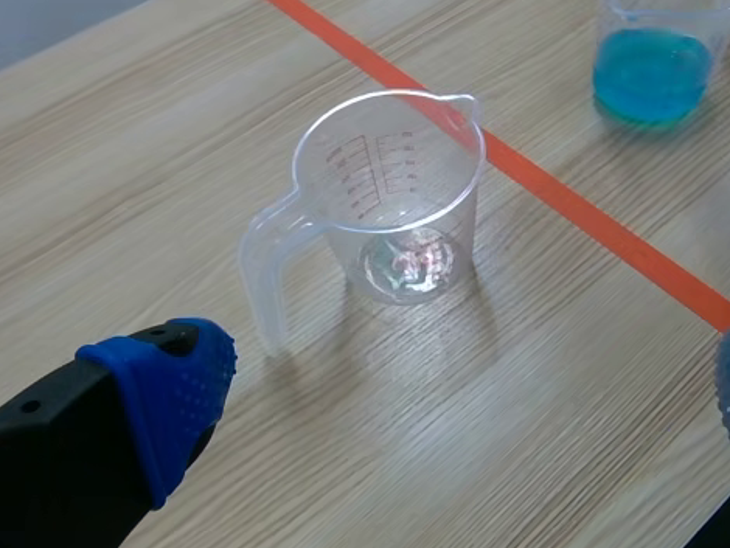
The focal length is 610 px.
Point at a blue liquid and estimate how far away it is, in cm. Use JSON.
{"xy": [651, 73], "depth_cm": 37.5}
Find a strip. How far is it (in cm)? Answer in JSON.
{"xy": [628, 246], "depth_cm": 36.0}
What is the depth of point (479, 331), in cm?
33.9
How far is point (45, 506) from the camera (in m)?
0.073
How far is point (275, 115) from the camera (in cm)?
45.0
